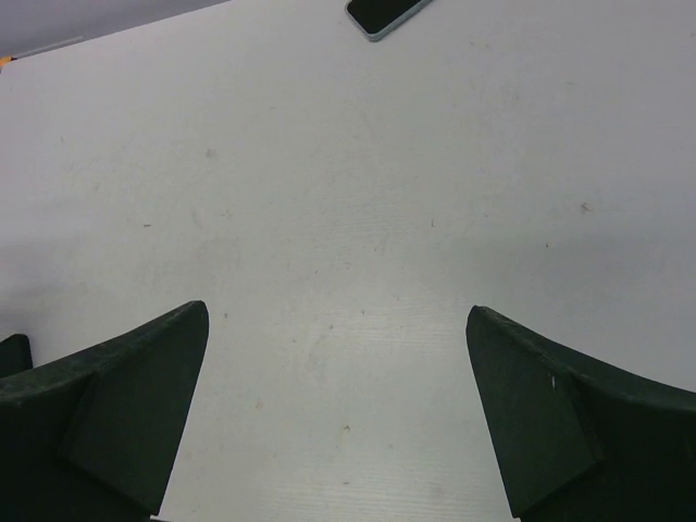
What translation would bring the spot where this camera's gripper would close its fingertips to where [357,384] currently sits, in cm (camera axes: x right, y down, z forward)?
(1.4, 10.6, 27.8)

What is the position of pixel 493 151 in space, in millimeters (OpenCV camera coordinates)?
(155, -113, 447)

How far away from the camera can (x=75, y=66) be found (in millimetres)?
715

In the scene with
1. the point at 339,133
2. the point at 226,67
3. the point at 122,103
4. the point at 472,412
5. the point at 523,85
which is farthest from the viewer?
the point at 122,103

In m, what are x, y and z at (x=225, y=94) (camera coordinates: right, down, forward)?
(-0.166, -0.229, 0.591)

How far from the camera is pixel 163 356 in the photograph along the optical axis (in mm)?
113

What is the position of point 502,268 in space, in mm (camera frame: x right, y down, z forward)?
(152, 8, 413)

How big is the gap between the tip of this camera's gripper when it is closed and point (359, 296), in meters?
0.30

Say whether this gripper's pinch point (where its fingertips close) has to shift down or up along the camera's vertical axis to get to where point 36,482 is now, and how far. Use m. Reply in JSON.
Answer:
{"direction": "down", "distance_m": 0.017}

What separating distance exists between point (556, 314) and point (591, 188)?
12.8 centimetres

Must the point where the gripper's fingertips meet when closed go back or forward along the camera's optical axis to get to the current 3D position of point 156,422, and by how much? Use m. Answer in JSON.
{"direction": "back", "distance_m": 0.040}

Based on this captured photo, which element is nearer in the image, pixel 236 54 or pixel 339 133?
pixel 339 133

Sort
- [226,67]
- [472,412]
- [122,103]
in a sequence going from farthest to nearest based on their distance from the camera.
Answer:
1. [122,103]
2. [226,67]
3. [472,412]

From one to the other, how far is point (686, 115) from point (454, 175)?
0.717 feet

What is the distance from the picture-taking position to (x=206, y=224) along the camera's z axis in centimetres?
53.8

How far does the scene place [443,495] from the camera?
37.9cm

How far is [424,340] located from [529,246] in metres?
0.14

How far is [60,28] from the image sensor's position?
0.74 m

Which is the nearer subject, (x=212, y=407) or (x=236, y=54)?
(x=212, y=407)

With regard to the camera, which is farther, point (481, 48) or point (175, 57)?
point (175, 57)

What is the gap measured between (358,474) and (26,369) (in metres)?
0.47

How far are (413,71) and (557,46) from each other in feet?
0.51

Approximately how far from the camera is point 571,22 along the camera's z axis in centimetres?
46.0

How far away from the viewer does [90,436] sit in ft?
0.27

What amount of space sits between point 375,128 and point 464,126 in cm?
10.1

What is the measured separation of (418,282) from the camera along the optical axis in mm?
435

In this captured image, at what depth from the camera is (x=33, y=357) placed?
574 millimetres
